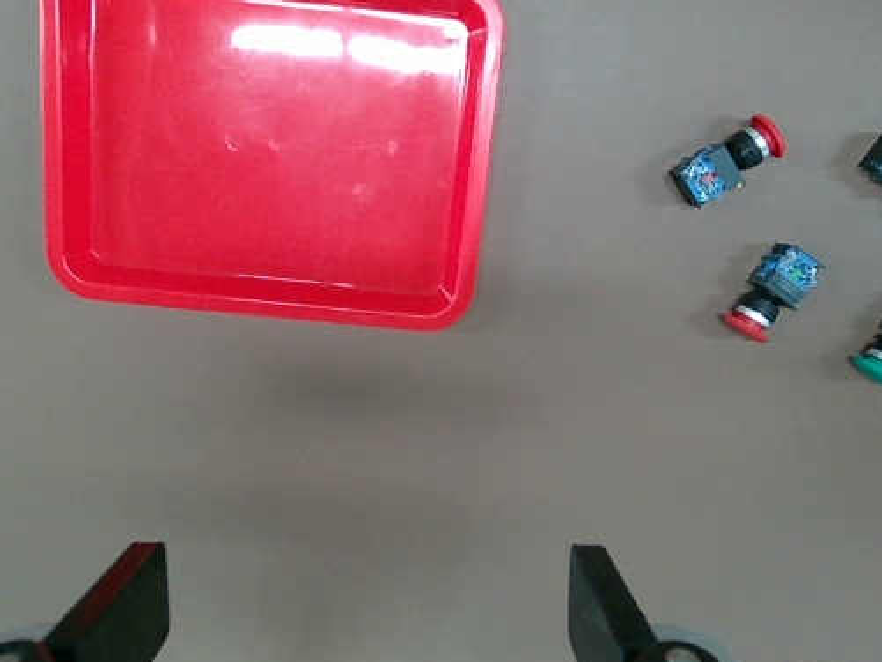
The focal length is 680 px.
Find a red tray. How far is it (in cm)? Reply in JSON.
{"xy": [266, 125], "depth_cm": 52.9}
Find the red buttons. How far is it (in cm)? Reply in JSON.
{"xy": [729, 166], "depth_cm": 51.4}
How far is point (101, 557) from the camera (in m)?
0.613
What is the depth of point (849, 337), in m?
0.576
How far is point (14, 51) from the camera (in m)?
0.514
